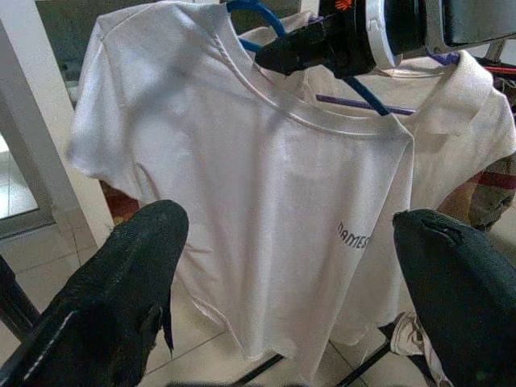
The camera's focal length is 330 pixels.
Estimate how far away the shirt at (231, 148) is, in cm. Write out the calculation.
Real span ≈ 47.2 cm
Edges: (100, 17), (395, 312)
Span in the image = sqrt((395 - 100)^2 + (312 - 17)^2) = 417 px
Distance from the camera = focal length * real span / span in the image = 330 * 47.2 / 417 = 37.4 cm
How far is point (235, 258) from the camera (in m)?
0.47
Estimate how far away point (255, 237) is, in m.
0.42
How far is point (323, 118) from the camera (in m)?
0.31
